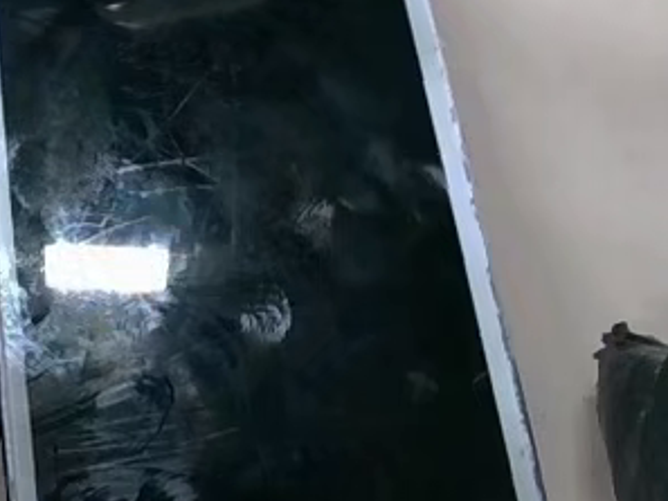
**Range to the spot at pixel (383,14)?
[A] 5.4 cm
[B] 1.3 cm
[C] 2.6 cm
[D] 10.9 cm**
D

**How far is the spot at pixel (363,331) to the spot at pixel (369,3)?
[A] 1.1 cm
[B] 4.0 cm
[C] 2.1 cm
[D] 7.9 cm**
B

**Quick one: depth of the spot at pixel (363,331)?
[A] 6.2 cm
[B] 9.6 cm
[C] 14.9 cm**
B

